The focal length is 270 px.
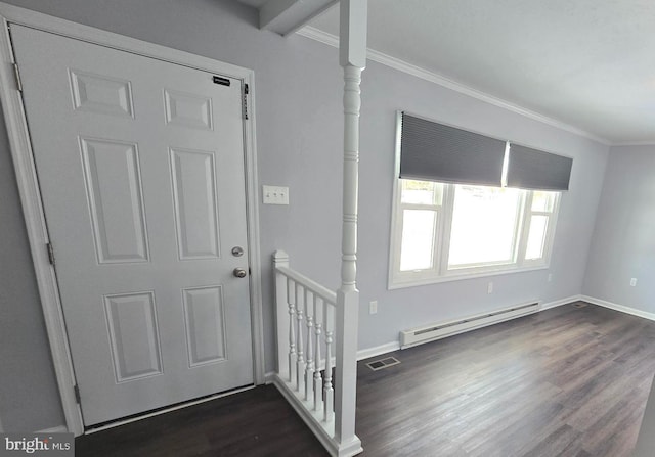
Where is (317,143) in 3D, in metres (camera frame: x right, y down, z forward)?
(-0.07, -0.62, 1.93)

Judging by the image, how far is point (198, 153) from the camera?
1575 millimetres

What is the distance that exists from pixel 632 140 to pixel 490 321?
359 centimetres

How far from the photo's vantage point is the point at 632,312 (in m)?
3.84

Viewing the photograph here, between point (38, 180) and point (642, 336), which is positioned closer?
point (38, 180)

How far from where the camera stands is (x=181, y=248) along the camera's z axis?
1.60m

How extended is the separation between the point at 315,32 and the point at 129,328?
2.19 metres

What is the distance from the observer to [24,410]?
4.42 ft

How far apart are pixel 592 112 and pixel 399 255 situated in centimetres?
283

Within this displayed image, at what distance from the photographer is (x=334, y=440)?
142cm

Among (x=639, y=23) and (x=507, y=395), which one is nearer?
(x=639, y=23)

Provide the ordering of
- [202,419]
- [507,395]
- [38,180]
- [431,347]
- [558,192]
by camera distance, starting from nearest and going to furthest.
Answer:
[38,180]
[202,419]
[507,395]
[431,347]
[558,192]

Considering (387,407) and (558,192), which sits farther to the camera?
(558,192)

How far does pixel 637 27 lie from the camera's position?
1.53 meters

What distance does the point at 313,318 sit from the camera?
1608mm

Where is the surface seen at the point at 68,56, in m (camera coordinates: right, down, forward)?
(-1.23, -0.81, 1.25)

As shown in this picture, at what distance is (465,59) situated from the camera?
205 centimetres

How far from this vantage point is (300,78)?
181 cm

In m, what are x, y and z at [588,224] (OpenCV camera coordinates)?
(4.18, -0.07, 4.23)

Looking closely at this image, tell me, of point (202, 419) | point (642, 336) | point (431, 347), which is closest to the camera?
point (202, 419)

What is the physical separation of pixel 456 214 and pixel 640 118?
93.8 inches

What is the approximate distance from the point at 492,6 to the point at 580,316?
4158 mm

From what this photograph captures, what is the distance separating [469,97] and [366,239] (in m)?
1.75
